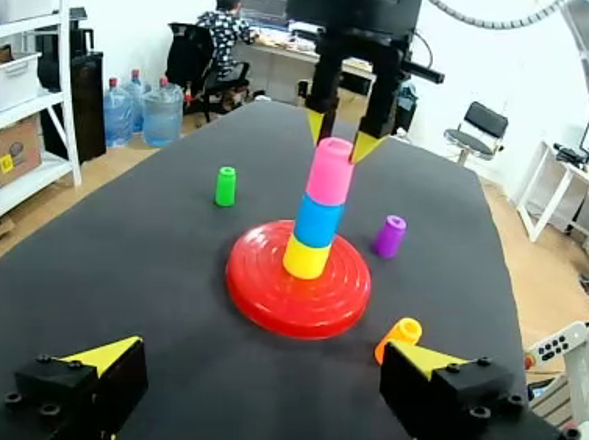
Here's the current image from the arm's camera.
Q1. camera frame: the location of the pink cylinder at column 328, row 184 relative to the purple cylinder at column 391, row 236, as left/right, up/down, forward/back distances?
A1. 115 mm left, 53 mm up, 130 mm back

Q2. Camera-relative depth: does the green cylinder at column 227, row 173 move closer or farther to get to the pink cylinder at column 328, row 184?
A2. Closer

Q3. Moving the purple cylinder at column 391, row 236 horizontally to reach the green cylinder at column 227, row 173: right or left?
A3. Left

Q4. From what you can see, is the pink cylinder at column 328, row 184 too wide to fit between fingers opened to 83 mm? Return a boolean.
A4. False

